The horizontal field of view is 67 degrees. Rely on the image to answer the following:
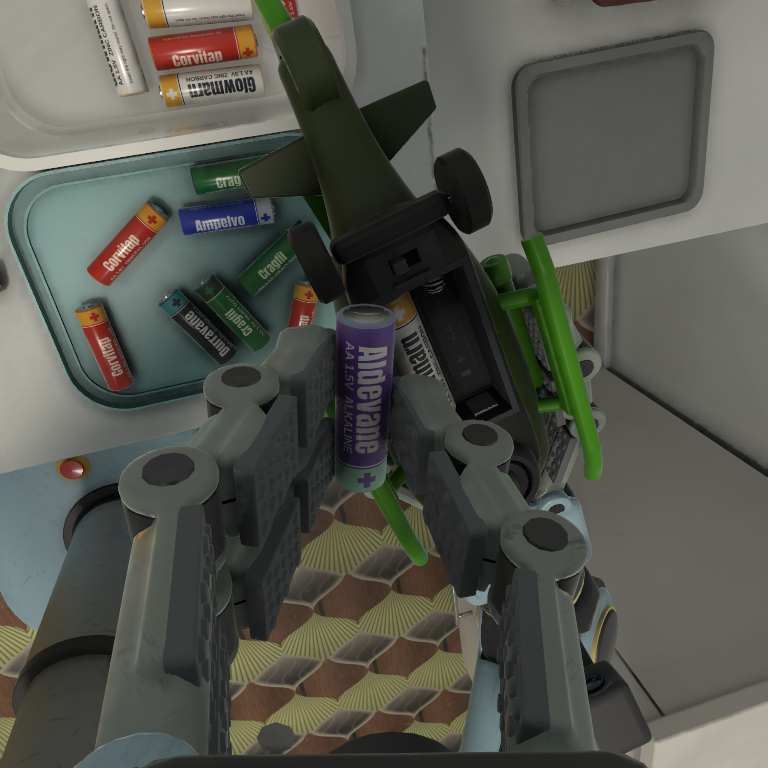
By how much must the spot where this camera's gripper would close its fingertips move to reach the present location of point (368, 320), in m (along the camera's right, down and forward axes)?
(0.002, -0.024, -0.013)

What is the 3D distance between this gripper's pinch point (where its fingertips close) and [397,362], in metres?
0.046

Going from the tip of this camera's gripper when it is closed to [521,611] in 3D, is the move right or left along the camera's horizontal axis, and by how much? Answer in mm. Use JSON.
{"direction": "right", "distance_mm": 26}

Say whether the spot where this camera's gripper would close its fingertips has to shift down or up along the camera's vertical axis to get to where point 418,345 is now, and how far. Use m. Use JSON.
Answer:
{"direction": "up", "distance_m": 0.021}

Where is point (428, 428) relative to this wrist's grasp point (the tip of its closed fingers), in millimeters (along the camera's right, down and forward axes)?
(15, 1, -18)

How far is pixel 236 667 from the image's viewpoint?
1.471 meters

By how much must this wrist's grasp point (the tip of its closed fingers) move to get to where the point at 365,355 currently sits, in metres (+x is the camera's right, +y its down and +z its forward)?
(0.001, -0.016, -0.012)

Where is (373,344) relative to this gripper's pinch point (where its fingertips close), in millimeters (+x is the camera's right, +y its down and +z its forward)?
(3, -18, -13)

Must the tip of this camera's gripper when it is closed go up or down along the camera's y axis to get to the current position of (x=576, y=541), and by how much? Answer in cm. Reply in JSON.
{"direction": "down", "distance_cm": 1.8}

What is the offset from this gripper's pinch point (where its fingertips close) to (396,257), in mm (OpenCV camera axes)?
(9, -46, 21)

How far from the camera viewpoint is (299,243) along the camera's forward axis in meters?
0.152

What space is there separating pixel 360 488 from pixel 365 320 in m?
0.047

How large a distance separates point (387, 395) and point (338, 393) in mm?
12

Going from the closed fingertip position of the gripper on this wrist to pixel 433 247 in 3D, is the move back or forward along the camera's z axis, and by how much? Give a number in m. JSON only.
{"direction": "forward", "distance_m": 0.020}

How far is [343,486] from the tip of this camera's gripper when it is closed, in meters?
0.021

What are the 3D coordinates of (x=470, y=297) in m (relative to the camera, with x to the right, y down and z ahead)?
(0.027, -0.027, 0.180)

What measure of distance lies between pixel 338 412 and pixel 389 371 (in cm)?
1.7

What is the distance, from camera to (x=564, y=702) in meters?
0.075

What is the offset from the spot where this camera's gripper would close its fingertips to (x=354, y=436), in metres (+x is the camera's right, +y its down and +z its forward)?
(-0.002, 0.004, 0.000)

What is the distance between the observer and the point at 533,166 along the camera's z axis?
65.4 centimetres
